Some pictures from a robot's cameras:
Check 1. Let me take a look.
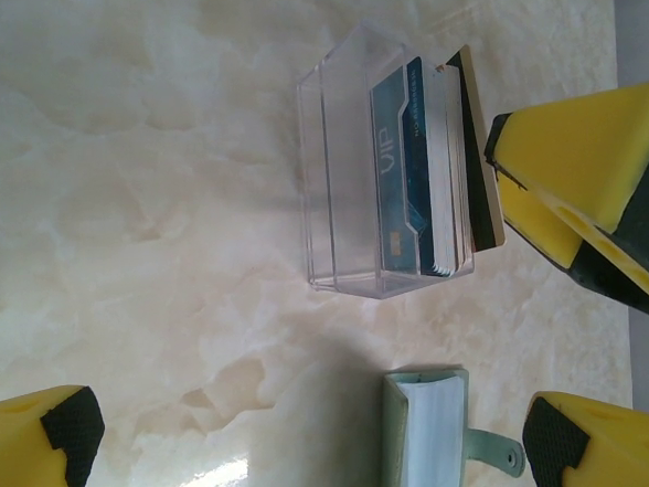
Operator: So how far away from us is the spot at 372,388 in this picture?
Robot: 24.7 centimetres.
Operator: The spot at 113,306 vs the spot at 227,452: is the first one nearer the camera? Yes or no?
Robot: Yes.
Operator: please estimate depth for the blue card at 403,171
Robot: 16.9 centimetres.
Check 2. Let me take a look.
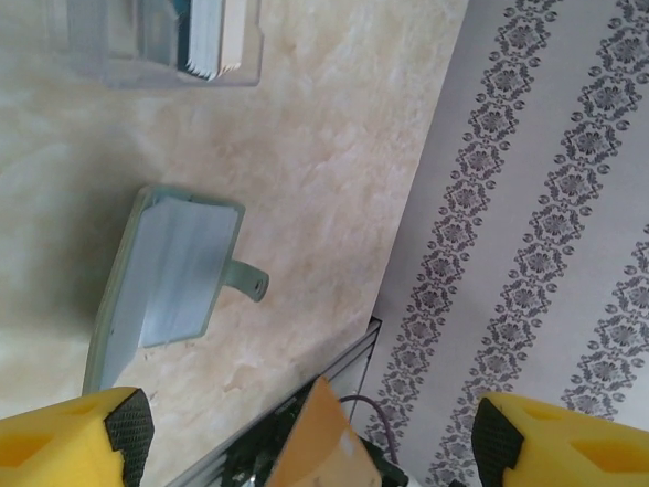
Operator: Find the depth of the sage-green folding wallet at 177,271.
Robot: 26.2 centimetres.
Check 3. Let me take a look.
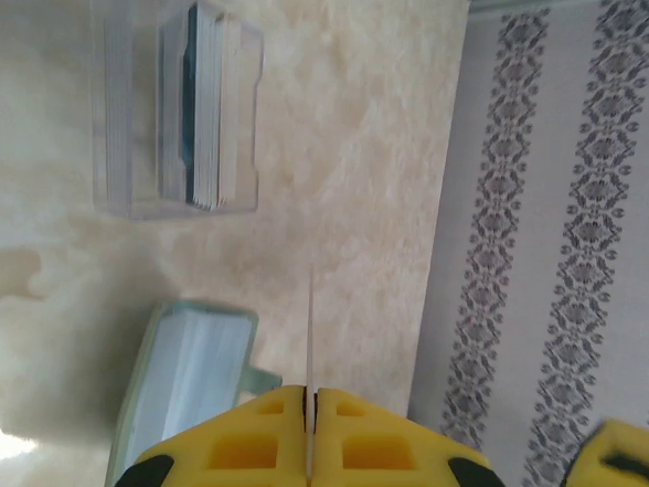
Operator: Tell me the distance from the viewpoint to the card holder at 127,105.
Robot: 23.4 centimetres.
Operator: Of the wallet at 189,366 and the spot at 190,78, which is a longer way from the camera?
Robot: The wallet at 189,366.
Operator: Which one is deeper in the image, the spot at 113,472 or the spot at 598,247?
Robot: The spot at 598,247.
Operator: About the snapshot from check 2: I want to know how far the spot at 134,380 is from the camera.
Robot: 27.9 centimetres.
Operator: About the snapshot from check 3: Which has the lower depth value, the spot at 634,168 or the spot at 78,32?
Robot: The spot at 78,32.
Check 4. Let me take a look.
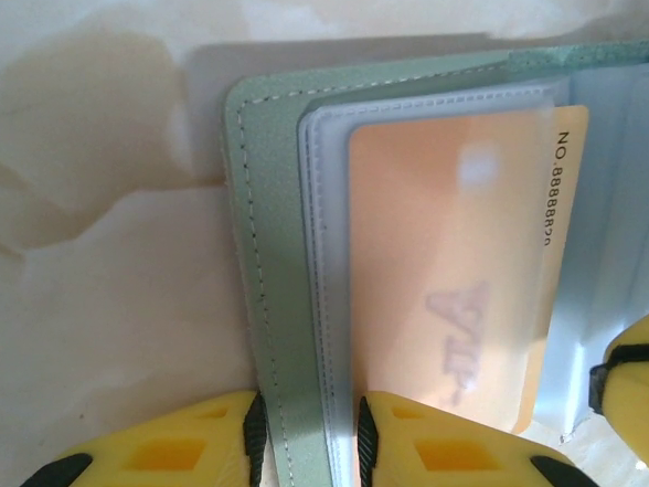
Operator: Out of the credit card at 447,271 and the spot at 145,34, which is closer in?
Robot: The spot at 145,34.
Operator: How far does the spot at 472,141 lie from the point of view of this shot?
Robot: 8.4 centimetres.
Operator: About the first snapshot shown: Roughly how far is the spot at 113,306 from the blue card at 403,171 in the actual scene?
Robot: 12.0 centimetres.
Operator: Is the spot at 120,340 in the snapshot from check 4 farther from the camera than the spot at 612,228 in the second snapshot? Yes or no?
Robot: No.
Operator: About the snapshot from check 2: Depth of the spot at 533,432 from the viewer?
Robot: 7.2 centimetres.
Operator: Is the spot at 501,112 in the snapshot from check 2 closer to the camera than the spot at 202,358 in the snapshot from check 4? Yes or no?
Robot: No.
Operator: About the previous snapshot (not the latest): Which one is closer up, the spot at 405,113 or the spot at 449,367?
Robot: The spot at 405,113.
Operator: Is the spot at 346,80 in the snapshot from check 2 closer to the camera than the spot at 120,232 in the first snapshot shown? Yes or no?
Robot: No.
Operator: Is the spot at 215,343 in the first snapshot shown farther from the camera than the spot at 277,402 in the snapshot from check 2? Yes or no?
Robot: No.
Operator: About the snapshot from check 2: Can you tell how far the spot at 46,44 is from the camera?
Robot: 16.9 centimetres.
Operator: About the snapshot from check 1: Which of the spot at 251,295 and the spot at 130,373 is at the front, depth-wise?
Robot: The spot at 130,373.
